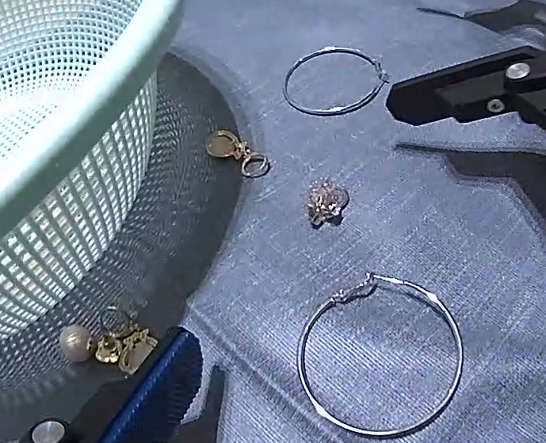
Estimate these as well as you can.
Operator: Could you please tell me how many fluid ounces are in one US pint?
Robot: 16 US fluid ounces.
Operator: Which of the surface at (240, 151) and the surface at (55, 277) is at the greater distance from the camera? Answer in JSON.
Robot: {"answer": "surface at (240, 151)"}
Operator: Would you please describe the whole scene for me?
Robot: Two silver-coloured hoops and several small gold-toned jewellery pieces, one with a pearl-like bead, lie on a blue-grey cloth. A pale green plastic basket with a mesh of small holes stands at the upper left. Dark gripper parts, one with a blue section, reach in from the edges.
Operator: Estimate the distance between the camera and the spot at (108, 340). In centimeters, please. Answer in JSON.
Robot: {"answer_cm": 14.3}
Operator: Calculate the distance from the spot at (327, 201) to the spot at (108, 340). In centimeters, please. Answer in JSON.
Robot: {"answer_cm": 8.5}
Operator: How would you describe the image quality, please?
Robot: Somewhat grainy and soft, with distinct shadows.
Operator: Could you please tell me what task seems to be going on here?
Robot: A gripper seems to be picking up or sorting small pieces of jewellery beside a basket.
